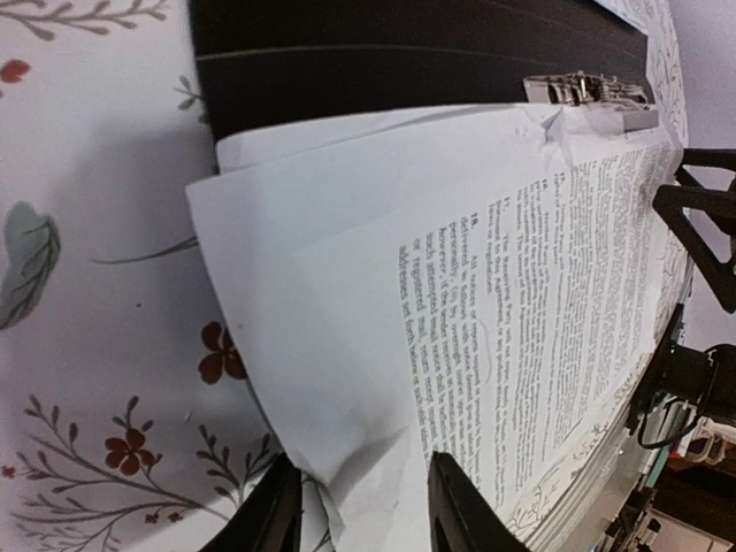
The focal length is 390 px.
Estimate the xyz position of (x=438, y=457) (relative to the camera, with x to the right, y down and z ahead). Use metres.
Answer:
(0.018, 0.046, 0.088)

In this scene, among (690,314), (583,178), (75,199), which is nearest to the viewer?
(75,199)

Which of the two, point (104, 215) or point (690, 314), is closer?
point (104, 215)

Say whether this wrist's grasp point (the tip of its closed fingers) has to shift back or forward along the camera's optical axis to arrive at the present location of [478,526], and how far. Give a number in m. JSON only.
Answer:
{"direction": "back", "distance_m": 0.034}

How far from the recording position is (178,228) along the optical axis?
7.4 centimetres

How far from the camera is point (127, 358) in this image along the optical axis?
0.235ft

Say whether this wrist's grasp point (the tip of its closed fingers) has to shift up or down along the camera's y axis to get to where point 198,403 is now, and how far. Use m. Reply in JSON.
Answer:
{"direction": "up", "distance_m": 0.021}

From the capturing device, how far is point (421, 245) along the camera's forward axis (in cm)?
10.3

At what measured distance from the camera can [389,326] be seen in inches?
4.04

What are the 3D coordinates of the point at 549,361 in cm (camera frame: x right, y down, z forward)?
(8.5, 4.2, 16.3)

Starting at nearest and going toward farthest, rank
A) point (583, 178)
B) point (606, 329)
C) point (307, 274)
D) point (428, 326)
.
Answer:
1. point (307, 274)
2. point (428, 326)
3. point (583, 178)
4. point (606, 329)

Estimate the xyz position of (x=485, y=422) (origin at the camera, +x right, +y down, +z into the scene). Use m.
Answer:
(0.048, 0.060, 0.143)

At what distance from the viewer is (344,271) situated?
9.2 cm

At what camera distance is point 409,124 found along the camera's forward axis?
94 millimetres

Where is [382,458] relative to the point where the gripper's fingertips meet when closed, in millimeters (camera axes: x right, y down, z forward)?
(5, 7, 20)

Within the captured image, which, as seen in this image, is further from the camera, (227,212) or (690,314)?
(690,314)

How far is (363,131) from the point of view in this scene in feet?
0.292

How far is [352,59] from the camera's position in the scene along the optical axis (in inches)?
3.44

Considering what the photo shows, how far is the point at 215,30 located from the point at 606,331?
0.240m

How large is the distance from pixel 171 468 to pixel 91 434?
2.2 cm

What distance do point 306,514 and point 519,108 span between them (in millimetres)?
148

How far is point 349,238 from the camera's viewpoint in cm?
9.1

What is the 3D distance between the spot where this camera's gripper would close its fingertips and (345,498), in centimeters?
2.8

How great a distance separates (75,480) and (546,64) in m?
0.210

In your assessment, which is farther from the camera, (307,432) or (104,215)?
(307,432)

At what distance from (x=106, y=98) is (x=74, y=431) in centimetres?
7.1

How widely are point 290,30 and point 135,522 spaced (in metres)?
0.128
